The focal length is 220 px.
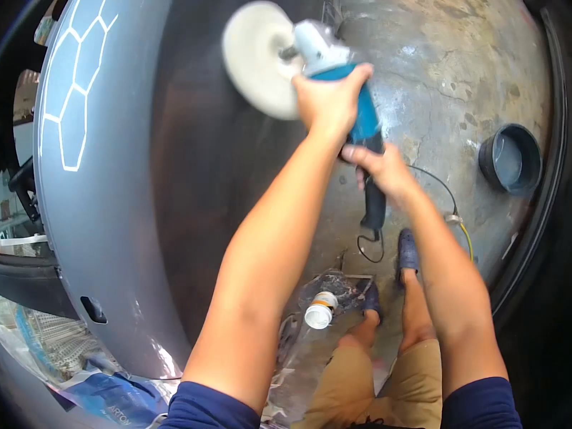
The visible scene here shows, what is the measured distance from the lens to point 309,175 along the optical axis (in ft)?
0.836

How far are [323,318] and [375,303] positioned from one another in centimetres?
36.0

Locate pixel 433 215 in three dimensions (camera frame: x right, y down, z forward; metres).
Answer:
(0.217, 0.001, 0.273)

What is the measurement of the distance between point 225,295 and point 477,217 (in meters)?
1.068

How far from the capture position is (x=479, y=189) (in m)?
0.709

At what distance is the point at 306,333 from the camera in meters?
1.203

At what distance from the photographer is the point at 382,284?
1011mm

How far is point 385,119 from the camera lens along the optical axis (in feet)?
2.769

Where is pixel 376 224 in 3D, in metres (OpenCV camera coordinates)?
(0.173, 0.019, 0.401)

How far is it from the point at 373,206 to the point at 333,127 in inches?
7.58

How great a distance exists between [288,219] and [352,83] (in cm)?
19.8

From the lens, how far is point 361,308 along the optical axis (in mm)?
1020

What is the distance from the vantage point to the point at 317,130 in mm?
264

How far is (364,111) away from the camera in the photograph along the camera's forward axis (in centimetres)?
29.0

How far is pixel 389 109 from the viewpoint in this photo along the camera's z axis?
82.8cm

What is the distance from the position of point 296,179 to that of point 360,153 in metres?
0.122

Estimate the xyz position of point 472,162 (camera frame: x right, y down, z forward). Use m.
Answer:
(0.828, -0.238, 0.698)
